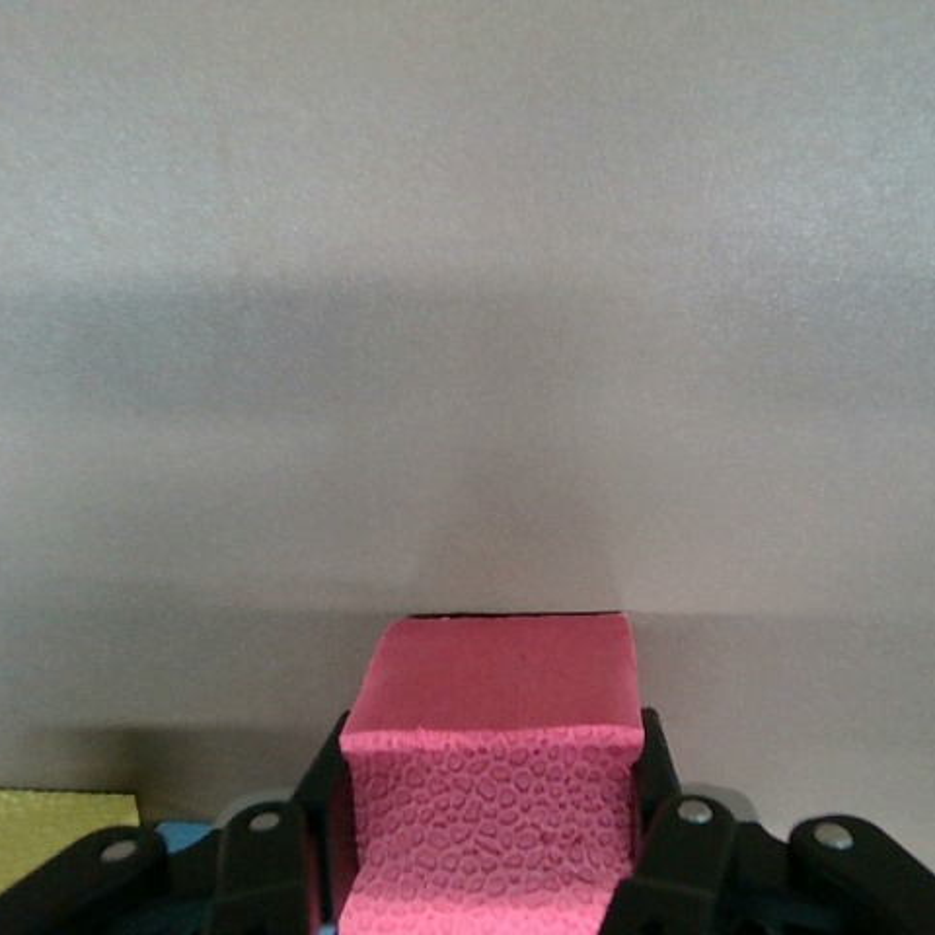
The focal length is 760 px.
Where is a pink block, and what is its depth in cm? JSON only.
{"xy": [493, 735], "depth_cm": 13.5}
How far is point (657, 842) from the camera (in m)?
0.11
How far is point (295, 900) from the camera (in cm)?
8.9
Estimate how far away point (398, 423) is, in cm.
18.1
